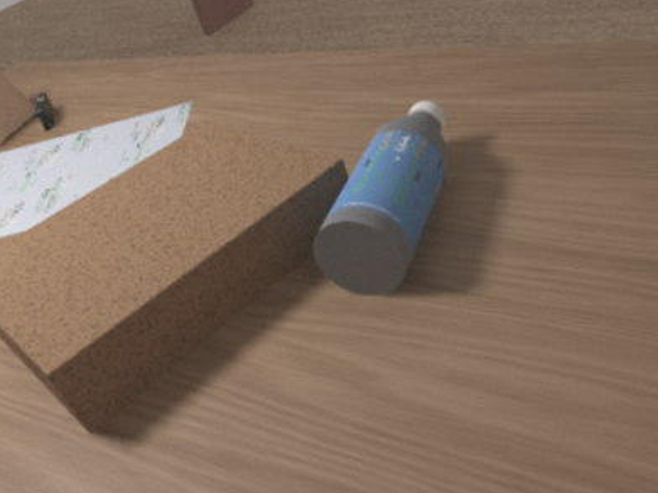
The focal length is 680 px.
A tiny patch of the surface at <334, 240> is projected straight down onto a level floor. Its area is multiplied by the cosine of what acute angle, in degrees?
90 deg
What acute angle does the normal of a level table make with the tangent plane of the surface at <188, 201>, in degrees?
90 deg
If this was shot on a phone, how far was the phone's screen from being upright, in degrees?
35 deg
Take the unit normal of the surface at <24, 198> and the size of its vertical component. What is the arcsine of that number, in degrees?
90 deg
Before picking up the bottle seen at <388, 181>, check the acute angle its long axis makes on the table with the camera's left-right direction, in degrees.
69 deg
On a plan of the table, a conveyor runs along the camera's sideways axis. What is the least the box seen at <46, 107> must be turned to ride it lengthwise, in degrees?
72 deg
